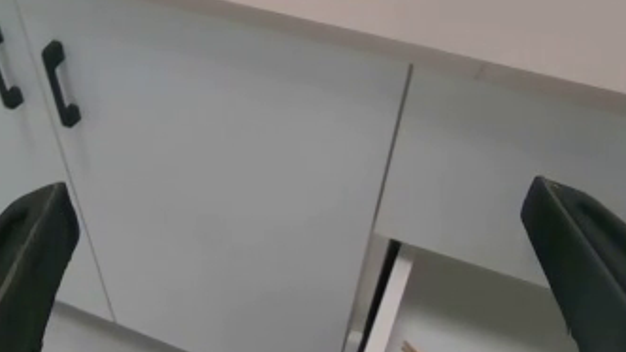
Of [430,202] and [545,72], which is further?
[430,202]

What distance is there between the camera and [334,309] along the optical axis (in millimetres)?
735

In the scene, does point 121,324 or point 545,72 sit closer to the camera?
point 545,72

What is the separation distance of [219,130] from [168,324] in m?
0.426

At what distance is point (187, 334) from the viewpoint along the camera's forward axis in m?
0.904

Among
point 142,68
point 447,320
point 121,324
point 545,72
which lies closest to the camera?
point 545,72

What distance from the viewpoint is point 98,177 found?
0.706 meters

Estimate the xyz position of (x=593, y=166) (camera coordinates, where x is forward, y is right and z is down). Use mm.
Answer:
(496, 211, -6)

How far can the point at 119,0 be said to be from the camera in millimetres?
523

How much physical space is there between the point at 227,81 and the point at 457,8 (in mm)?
199

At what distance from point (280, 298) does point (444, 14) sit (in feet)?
1.324

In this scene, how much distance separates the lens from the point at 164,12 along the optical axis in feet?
1.695

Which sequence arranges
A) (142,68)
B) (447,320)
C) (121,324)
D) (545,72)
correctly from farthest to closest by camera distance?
(121,324) > (447,320) > (142,68) > (545,72)

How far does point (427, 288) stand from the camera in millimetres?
781

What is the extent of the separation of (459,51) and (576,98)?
87 millimetres

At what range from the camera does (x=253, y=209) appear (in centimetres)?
66.0

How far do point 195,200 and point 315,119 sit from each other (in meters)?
0.201

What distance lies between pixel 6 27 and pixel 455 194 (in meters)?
0.455

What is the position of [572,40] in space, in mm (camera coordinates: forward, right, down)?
(489, 190, -100)

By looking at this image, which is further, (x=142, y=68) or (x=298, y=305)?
(x=298, y=305)

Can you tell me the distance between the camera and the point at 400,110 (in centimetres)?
51.8

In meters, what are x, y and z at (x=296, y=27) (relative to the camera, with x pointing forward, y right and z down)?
(0.478, -0.016, -0.112)

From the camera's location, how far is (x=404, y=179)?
566mm
